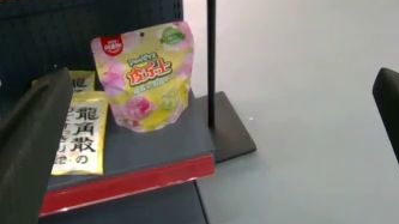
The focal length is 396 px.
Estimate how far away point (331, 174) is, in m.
1.31
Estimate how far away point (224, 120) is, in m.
1.41
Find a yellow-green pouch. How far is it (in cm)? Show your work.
Pixel: (147, 78)
Edges: (103, 89), (192, 69)
Size in pixels = √((192 − 103)² + (89 − 69)²) = 91 px
Actual size ≈ 16.1 cm
Distance = focal length × actual size ÷ size in pixels = 396 × 16.1 ÷ 91 = 70.1 cm
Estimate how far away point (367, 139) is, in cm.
141.6
